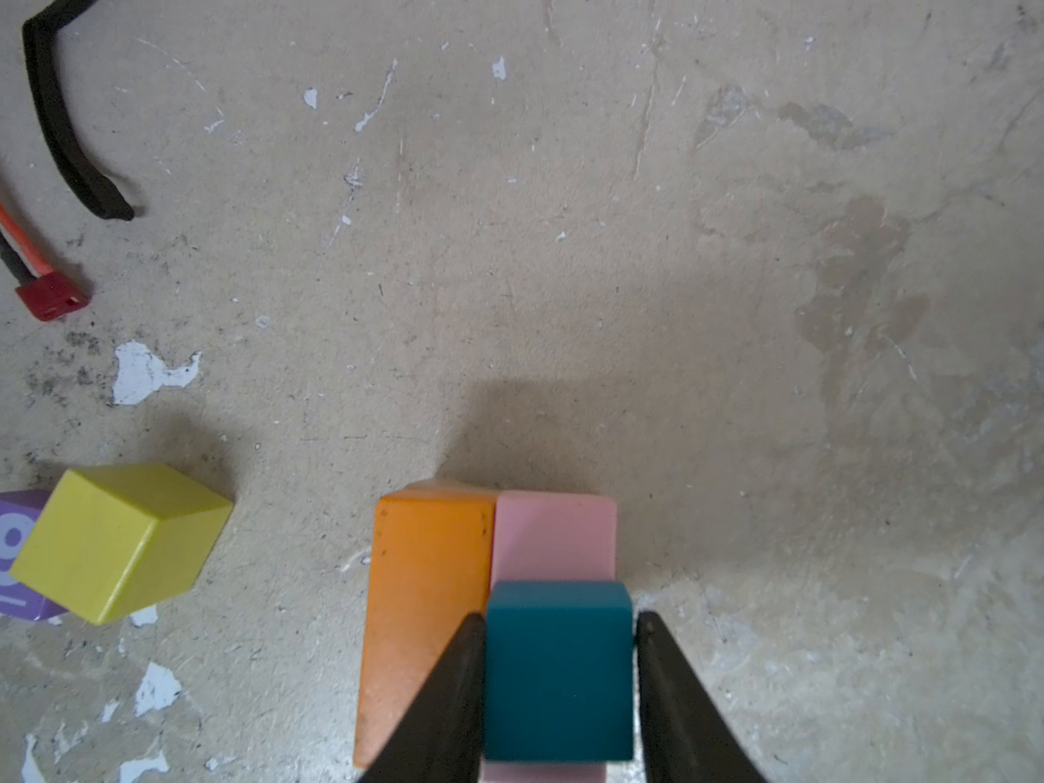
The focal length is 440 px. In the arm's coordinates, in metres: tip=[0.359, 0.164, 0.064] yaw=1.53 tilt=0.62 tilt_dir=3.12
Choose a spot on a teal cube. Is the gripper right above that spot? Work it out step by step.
Teal cube: at (558, 671)
Going straight down, the gripper lands at: (554, 641)
Offset right in the image ≈ 0.001 m
Offset up in the image ≈ -0.003 m
Image right, in the arm's axes = (cos(yaw), sin(yaw)) = (cos(1.53), sin(1.53)) = (0.041, 0.999)
Image up, in the arm's axes = (-sin(yaw), cos(yaw)) = (-0.999, 0.041)
Move = offset right × image right + offset up × image up = 0.001 × (0.041, 0.999) + (-0.003) × (-0.999, 0.041) = (0.003, 0.001) m
New position = tip + move = (0.359, 0.164) + (0.003, 0.001) = (0.362, 0.165) m
Distance to move = √(0.003² + 0.001²) = 0.003 m
Lined up (within 0.02 m)? 0.003 < 0.02, so yes
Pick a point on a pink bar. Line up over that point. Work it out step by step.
Pink bar: at (555, 536)
Going straight down, the gripper lands at: (554, 641)
Offset right in the image ≈ 0.000 m
Offset up in the image ≈ 0.019 m
Image right, in the arm's axes = (cos(yaw), sin(yaw)) = (cos(1.53), sin(1.53)) = (0.041, 0.999)
Image up, in the arm's axes = (-sin(yaw), cos(yaw)) = (-0.999, 0.041)
Move = offset right × image right + offset up × image up = 0.000 × (0.041, 0.999) + 0.019 × (-0.999, 0.041) = (-0.019, 0.001) m
New position = tip + move = (0.359, 0.164) + (-0.019, 0.001) = (0.340, 0.165) m
Distance to move = √((-0.019)² + 0.001²) = 0.019 m
Lined up to begin with (within 0.02 m)? 0.019 < 0.02, so yes
